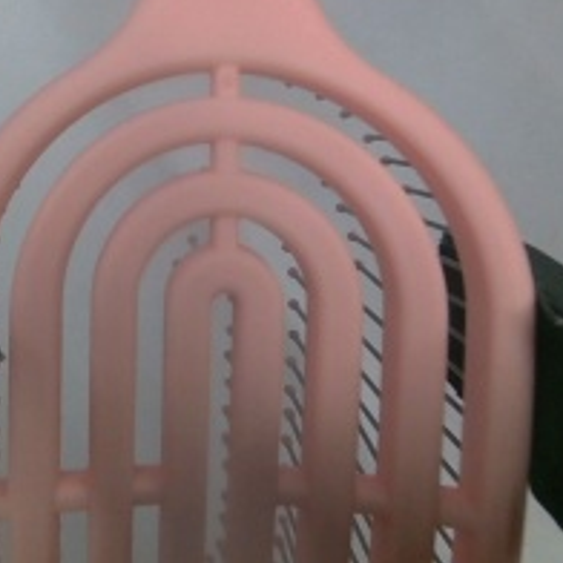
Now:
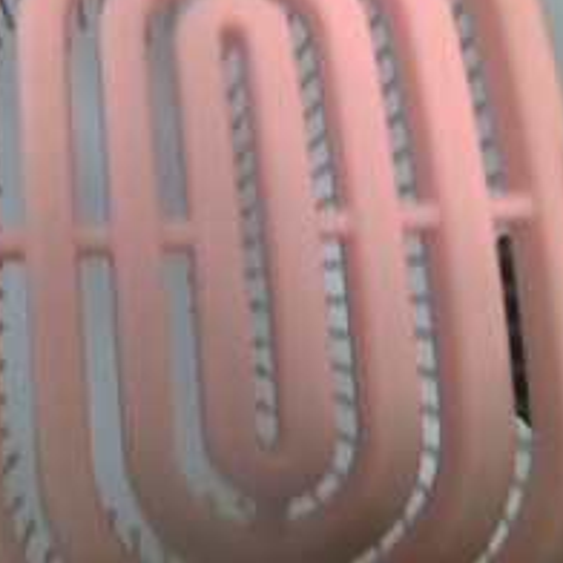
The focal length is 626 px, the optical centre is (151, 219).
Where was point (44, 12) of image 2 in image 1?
moved
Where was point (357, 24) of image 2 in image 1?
moved
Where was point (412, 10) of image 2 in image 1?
moved
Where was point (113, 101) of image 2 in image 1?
moved
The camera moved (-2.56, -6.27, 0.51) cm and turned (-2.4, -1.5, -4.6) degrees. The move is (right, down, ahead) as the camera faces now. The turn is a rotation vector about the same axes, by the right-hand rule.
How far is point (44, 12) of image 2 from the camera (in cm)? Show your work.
Same point in image 1: it moved, so can't triangulate
Depth by eye ≈ 7.1 cm
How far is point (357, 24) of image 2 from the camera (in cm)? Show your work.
Same point in image 1: it moved, so can't triangulate
Depth by eye ≈ 7.2 cm
